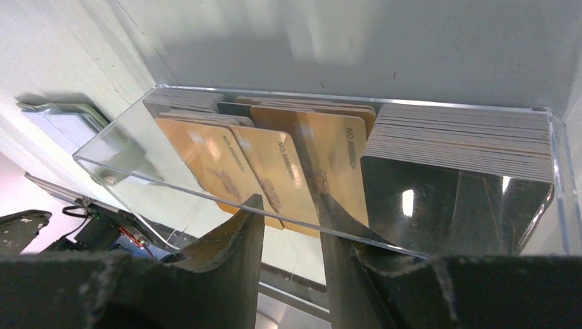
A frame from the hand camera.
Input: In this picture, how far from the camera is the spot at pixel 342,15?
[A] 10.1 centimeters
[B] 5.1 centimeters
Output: A
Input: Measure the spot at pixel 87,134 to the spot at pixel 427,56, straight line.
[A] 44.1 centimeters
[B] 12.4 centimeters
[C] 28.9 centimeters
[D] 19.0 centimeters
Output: C
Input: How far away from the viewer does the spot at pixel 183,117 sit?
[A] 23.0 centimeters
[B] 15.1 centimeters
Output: B
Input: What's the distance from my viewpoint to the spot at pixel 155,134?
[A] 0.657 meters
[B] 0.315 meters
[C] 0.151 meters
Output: C
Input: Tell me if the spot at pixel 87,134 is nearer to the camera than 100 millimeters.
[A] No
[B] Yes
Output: A
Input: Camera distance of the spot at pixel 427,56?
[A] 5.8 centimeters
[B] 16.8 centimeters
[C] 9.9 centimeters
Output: C
